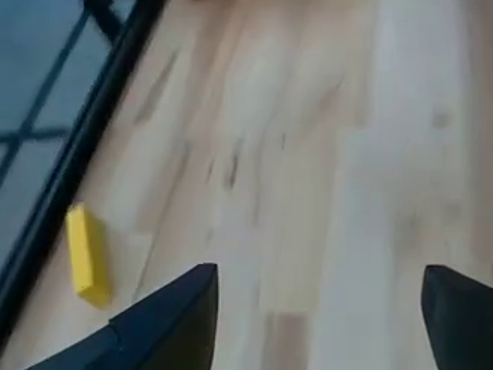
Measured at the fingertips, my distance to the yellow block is 30.3 cm.
